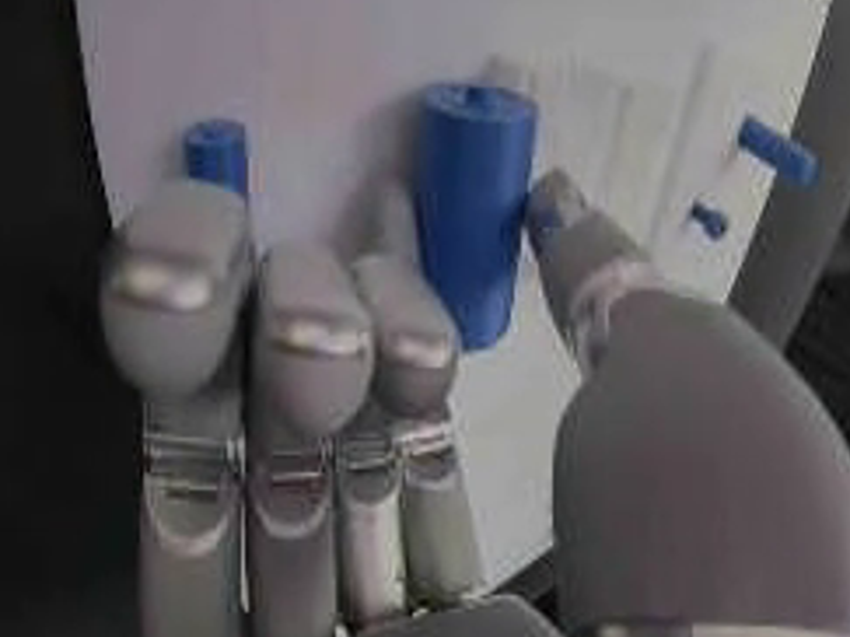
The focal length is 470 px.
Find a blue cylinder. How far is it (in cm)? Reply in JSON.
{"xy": [477, 141], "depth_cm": 10.9}
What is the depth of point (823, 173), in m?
0.392
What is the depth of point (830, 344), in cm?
177.3
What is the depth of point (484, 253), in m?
0.125
